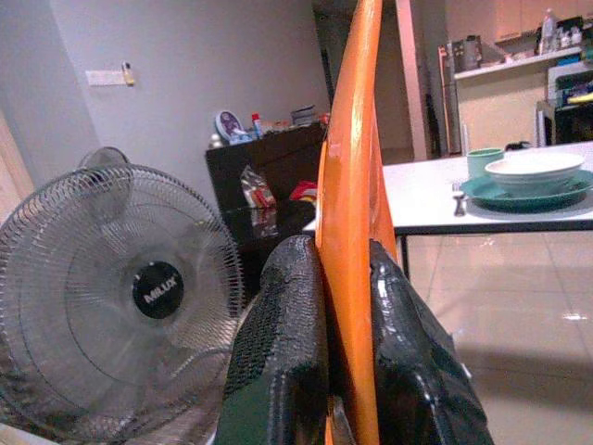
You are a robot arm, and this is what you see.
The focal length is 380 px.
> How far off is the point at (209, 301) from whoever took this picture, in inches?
Looks like 28.2 in.
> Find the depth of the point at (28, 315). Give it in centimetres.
I'd estimate 52.3 cm.
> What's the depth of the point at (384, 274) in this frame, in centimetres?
Somewhere near 6.9 cm.
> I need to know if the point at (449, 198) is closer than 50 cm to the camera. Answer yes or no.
No.
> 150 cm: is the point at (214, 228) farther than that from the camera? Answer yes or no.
No.
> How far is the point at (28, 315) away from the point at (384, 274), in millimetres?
It's about 611 mm.
